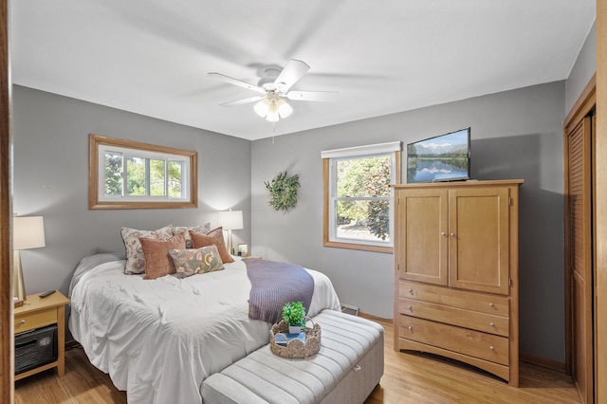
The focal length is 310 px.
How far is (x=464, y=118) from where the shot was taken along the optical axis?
9.93 feet

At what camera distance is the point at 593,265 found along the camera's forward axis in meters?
2.03

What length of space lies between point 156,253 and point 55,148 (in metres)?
1.39

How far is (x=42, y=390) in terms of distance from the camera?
227 cm

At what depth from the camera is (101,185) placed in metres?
3.20

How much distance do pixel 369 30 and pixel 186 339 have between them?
6.83 feet

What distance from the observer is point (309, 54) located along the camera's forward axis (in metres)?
2.14

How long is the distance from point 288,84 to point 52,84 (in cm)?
212

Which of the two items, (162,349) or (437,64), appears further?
(437,64)

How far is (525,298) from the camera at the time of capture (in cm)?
271

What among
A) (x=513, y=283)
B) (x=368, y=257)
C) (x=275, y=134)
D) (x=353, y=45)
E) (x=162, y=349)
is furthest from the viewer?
(x=275, y=134)

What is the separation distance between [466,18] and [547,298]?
2.38 meters

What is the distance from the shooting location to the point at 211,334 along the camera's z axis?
5.83ft

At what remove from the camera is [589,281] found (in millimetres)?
2014

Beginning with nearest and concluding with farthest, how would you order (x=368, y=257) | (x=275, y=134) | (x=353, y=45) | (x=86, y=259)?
(x=353, y=45), (x=86, y=259), (x=368, y=257), (x=275, y=134)

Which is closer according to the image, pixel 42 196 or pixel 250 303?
pixel 250 303

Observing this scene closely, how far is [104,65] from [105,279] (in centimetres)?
168

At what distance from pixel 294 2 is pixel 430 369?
9.44 feet

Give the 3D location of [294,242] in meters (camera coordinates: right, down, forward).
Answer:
(-0.13, 0.57, 4.36)

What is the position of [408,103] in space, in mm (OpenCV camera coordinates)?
(1091, -1022, 3184)

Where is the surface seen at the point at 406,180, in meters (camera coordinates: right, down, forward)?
(1.13, -0.23, 3.35)

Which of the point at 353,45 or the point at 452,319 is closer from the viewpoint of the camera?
the point at 353,45

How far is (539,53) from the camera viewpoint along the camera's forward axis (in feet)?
7.01
